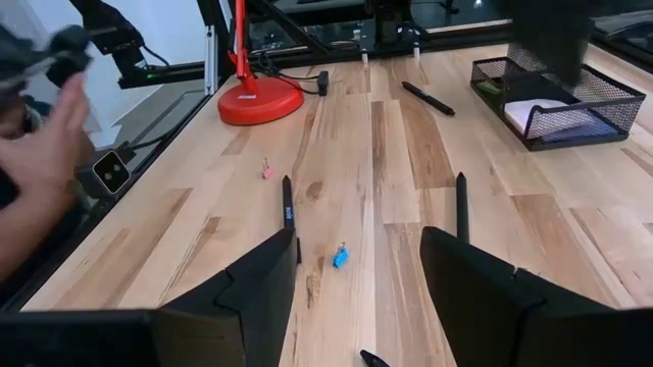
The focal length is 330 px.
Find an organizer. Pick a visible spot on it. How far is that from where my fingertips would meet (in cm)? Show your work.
Where the fingertips would meet: pixel (367, 239), depth ≈ 10.9 cm
Organizer: pixel (584, 115), depth ≈ 37.0 cm
Ahead = object depth - fingertip depth = 37.0 - 10.9 = 26.1 cm
Right of the fingertips ≈ 27.2 cm
Down from the fingertips ≈ -9.6 cm
Straight-line distance = √(ahead² + right² + down²) = √(26.1² + 27.2² + (-9.6)²) = 38.9 cm
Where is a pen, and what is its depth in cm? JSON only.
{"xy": [409, 87], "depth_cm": 55.6}
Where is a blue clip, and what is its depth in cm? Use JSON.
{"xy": [341, 256], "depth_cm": 28.9}
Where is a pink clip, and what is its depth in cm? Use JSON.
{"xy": [268, 171], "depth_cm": 41.7}
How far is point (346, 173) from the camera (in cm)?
39.4
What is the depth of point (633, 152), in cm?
35.4
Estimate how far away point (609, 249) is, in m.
0.265
